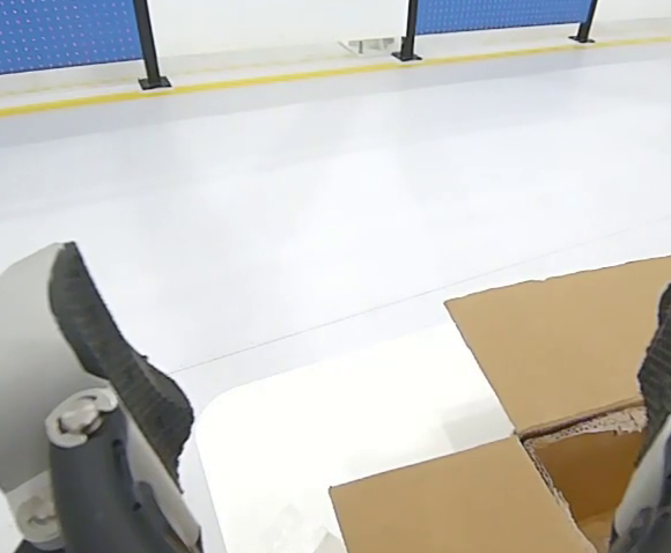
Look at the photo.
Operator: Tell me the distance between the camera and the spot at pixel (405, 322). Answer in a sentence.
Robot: From the viewpoint of this photo, the spot at pixel (405, 322) is 5.1 feet away.
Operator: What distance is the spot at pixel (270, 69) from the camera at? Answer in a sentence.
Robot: Looking through the camera, the spot at pixel (270, 69) is about 9.6 feet away.
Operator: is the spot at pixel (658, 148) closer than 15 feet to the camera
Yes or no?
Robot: yes
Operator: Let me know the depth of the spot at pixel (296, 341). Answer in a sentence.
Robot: From where the picture was taken, the spot at pixel (296, 341) is about 4.9 feet away.
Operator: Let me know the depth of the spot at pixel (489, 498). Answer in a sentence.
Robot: The camera sees the spot at pixel (489, 498) at a depth of 1.0 feet.
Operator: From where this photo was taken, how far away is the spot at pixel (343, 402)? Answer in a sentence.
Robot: From the lens, the spot at pixel (343, 402) is about 1.8 feet away.
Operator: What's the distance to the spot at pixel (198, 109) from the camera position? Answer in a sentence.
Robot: The spot at pixel (198, 109) is at a depth of 8.3 feet.
